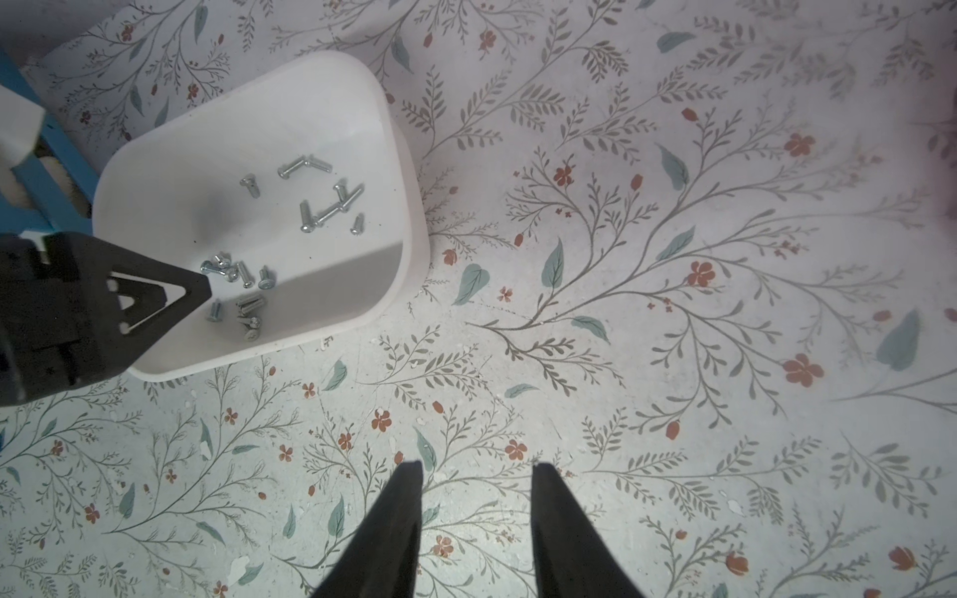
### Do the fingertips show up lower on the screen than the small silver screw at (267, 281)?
Yes.

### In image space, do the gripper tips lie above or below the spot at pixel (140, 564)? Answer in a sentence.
In the image, the gripper tips are above the spot at pixel (140, 564).

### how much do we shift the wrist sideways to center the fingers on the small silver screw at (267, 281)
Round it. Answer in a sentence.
With respect to the gripper tips, the lateral displacement of the small silver screw at (267, 281) is 7in left.

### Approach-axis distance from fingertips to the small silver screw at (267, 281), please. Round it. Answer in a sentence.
To be level with the small silver screw at (267, 281), the gripper must still advance 8in.

